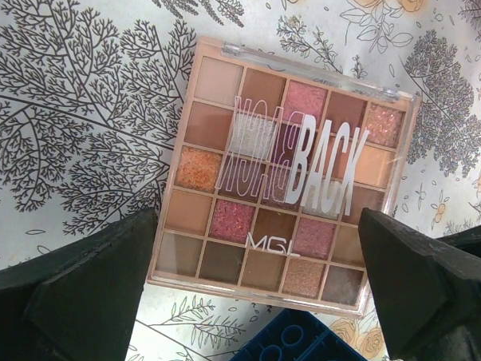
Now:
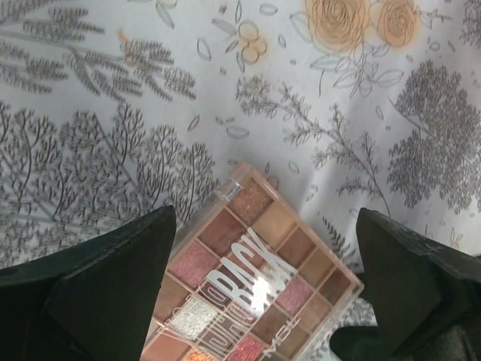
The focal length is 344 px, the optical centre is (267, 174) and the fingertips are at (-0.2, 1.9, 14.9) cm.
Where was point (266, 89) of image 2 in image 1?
[302, 30]
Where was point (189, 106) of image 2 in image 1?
[237, 34]
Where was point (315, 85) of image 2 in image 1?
[342, 34]
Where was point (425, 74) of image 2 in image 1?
[430, 42]
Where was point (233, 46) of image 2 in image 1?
out of view
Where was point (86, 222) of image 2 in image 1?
[136, 131]
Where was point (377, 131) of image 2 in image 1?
[388, 87]
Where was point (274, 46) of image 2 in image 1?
out of view
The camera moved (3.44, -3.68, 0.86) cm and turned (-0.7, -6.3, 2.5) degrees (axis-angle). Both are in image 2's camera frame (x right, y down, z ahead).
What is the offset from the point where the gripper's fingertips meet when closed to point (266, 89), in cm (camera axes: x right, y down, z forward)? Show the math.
Same point in image 1: (302, 30)
Lens distortion: small
With the camera's turn undone = (302, 30) rotated by (0.7, 6.3, -2.5) degrees = (334, 20)
Disparity in y = 20 - 89 = -69 px
Pixels from centre = 20 - 174 = -154 px
Depth = (focal length * move down - pixels from centre * move ahead) / disparity = (344 * (-3.68) - (-154) * 0.86) / (-69) = (-1265.92 - (-132.44)) / (-69) = -1133.48 / (-69) = 16.4 cm
Right of the camera = (x - centre x) * depth / focal length = (266 - 267) * 16.4 / 344 = 0.0 cm
Down from the camera = (y - centre y) * depth / focal length = (89 - 174) * 16.4 / 344 = -4.1 cm
Offset = (right, down, depth) - fingertips = (0.0, -4.1, 16.4) - (-0.2, 1.9, 14.9) = (0.2, -6.0, 1.5) cm
Between the fingers? no
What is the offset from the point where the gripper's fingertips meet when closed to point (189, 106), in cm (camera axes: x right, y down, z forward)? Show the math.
Same point in image 1: (237, 34)
Lens distortion: small
With the camera's turn undone = (237, 34) rotated by (0.7, 6.3, -2.5) degrees = (269, 30)
Disparity in x = 269 - 189 = 80 px
Pixels from centre = 269 - 267 = 2 px
Depth = (focal length * move right - pixels from centre * move ahead) / disparity = (344 * 3.44 - 2 * 0.86) / 80 = (1183.36 - 1.72) / 80 = 1181.64 / 80 = 14.8 cm
Right of the camera = (x - centre x) * depth / focal length = (189 - 267) * 14.8 / 344 = -3.4 cm
Down from the camera = (y - centre y) * depth / focal length = (106 - 174) * 14.8 / 344 = -2.9 cm
Offset = (right, down, depth) - fingertips = (-3.4, -2.9, 14.8) - (-0.2, 1.9, 14.9) = (-3.2, -4.8, -0.1) cm
Between the fingers? no
